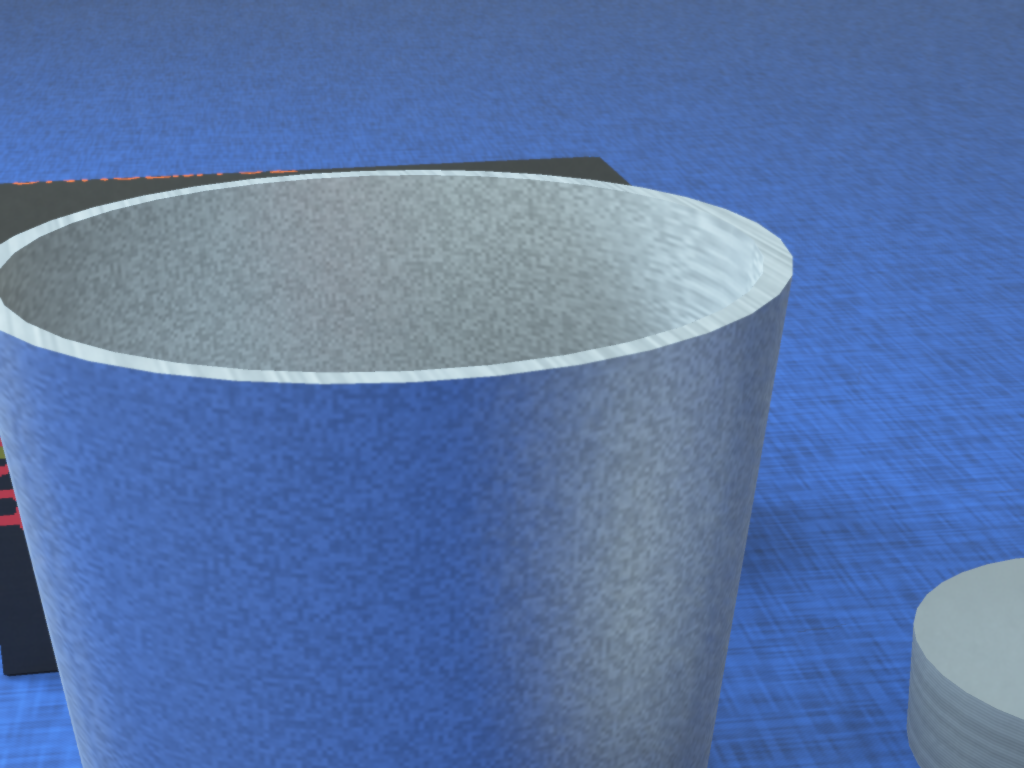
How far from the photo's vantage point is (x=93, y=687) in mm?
181

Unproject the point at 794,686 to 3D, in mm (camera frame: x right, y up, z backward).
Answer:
(49, -52, -315)

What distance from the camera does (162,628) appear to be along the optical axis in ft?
0.555

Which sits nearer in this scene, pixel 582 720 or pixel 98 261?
pixel 582 720

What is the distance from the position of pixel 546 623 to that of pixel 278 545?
26 mm

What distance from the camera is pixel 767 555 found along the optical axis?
36.8 centimetres

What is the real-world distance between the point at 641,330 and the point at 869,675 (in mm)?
123

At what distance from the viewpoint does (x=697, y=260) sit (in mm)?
212

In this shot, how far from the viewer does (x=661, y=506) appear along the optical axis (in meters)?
0.170

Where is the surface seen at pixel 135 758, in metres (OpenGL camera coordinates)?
(-0.037, -0.037, -0.180)

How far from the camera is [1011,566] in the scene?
31.6 centimetres

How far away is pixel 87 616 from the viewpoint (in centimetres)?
17.6

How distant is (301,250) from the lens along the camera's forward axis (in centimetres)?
23.0

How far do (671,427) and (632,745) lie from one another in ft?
0.115

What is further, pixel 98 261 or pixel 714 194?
pixel 714 194

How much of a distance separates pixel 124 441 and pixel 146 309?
0.197 ft

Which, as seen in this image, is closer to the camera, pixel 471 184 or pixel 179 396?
pixel 179 396

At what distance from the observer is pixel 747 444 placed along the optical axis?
18.1 centimetres

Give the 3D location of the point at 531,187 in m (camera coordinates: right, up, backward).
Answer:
(0.002, 0.025, -0.228)

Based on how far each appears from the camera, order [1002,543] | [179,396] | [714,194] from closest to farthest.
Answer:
[179,396]
[1002,543]
[714,194]

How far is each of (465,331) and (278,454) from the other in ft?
0.263

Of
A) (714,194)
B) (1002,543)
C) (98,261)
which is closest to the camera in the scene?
(98,261)

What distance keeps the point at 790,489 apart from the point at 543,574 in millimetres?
244
